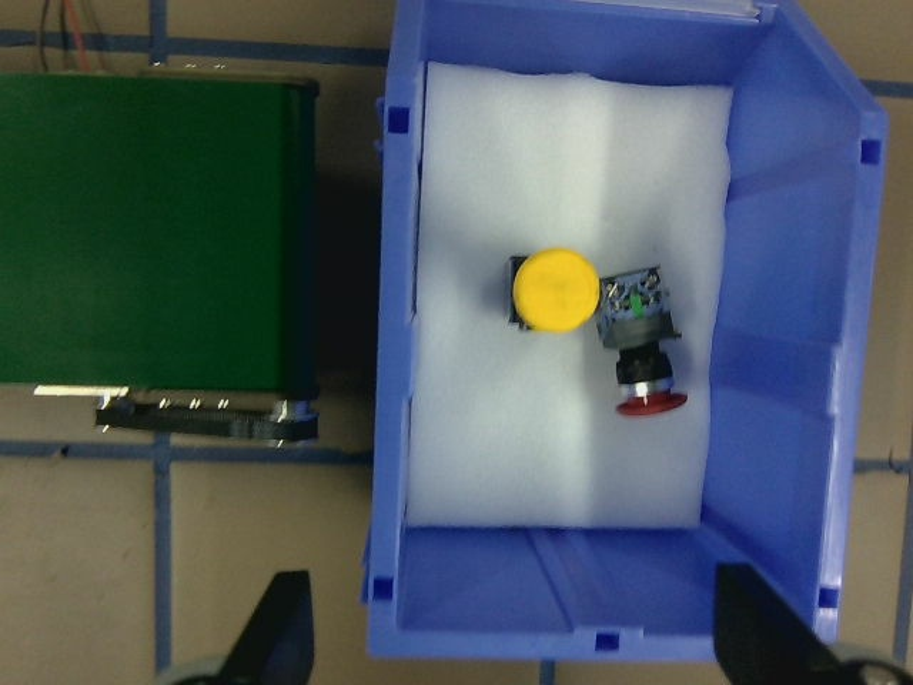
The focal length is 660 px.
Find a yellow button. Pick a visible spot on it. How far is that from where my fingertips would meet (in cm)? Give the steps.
Where the fingertips would meet: at (508, 581), depth ≈ 16.0 cm
Yellow button: at (557, 284), depth ≈ 29.2 cm
Forward = object depth - fingertip depth = 29.2 - 16.0 = 13.2 cm
Right of the fingertips ≈ 3.1 cm
Down from the fingertips ≈ -8.3 cm
Total distance = sqrt(forward^2 + right^2 + down^2) = sqrt(13.2^2 + 3.1^2 + (-8.3)^2) = 15.9 cm
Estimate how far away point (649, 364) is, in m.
0.346
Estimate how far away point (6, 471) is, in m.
0.395
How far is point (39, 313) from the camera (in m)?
0.317
